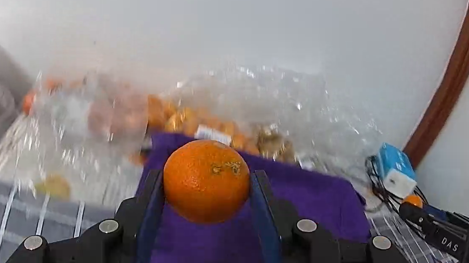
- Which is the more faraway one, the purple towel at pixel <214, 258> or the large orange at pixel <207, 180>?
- the purple towel
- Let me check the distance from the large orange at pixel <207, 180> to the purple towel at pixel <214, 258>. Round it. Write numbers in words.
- eight inches
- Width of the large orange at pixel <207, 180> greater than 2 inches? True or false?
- false
